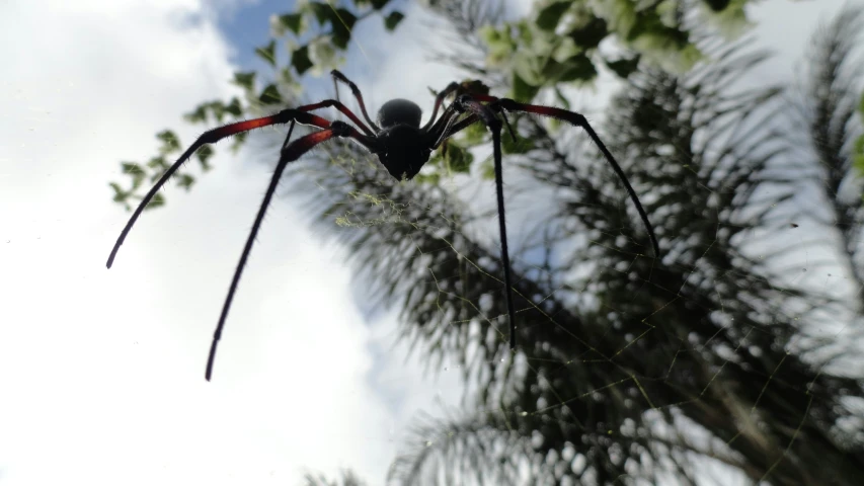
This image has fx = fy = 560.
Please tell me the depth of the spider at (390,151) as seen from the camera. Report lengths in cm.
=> 10.6
